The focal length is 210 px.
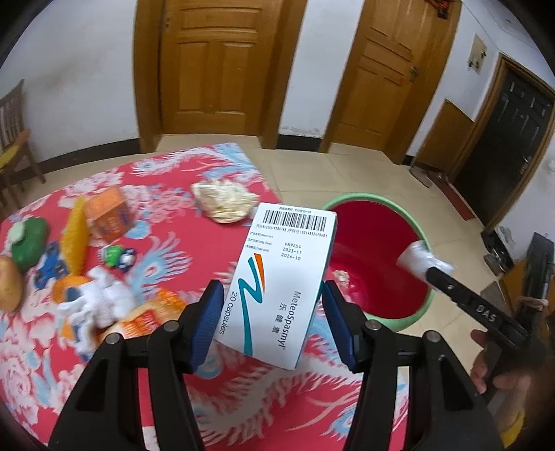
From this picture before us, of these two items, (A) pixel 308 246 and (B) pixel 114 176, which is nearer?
(A) pixel 308 246

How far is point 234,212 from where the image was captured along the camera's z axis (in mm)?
236

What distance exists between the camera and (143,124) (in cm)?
109.4

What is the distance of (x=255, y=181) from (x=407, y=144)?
2014mm

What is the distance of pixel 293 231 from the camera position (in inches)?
4.87

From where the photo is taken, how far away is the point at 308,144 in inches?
59.75

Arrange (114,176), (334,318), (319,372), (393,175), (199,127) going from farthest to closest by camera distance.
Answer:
(393,175) → (199,127) → (114,176) → (319,372) → (334,318)

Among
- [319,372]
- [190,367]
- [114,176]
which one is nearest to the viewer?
[190,367]

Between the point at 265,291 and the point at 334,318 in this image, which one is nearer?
the point at 334,318

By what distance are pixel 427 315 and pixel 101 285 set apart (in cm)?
120.1

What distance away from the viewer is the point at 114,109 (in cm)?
92.1

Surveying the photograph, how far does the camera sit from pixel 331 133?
4.854ft

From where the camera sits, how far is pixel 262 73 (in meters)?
1.196

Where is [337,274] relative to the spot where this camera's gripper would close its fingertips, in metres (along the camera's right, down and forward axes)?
(0.152, 0.074, 0.366)

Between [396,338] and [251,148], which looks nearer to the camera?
[396,338]

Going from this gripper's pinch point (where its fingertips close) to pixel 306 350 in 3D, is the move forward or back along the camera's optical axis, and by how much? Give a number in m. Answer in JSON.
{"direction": "forward", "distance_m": 0.039}

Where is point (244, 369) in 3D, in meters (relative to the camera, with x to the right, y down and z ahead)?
(-0.026, 0.118, 0.151)

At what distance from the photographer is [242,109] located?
140.9 cm

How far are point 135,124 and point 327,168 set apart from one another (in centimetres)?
138.5

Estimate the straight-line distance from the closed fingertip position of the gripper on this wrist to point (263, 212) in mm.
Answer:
46

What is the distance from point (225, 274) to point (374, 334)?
0.541 ft

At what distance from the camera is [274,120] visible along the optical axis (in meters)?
1.316

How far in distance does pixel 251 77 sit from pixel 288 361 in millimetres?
1602

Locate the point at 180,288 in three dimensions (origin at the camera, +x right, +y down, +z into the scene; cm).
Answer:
(-9.2, 5.7, 18.9)

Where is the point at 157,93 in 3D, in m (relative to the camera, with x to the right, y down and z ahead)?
(-0.843, -0.974, 1.127)

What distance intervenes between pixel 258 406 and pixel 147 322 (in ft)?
0.379

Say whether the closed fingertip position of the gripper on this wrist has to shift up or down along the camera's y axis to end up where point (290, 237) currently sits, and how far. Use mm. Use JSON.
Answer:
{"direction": "up", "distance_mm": 30}
